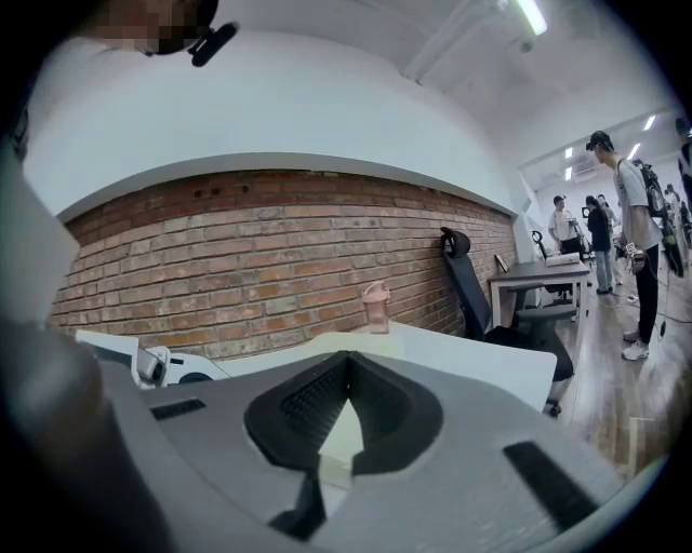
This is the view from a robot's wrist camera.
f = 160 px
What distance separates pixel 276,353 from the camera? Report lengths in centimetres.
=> About 50.3 centimetres.
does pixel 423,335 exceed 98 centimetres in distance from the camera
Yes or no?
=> No.
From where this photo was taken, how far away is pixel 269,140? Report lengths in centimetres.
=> About 45.0 centimetres.
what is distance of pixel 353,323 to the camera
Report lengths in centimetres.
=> About 65.0 centimetres.
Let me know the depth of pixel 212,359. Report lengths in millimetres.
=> About 426 millimetres.
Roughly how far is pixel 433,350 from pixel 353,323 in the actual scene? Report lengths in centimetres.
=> About 34.4 centimetres.
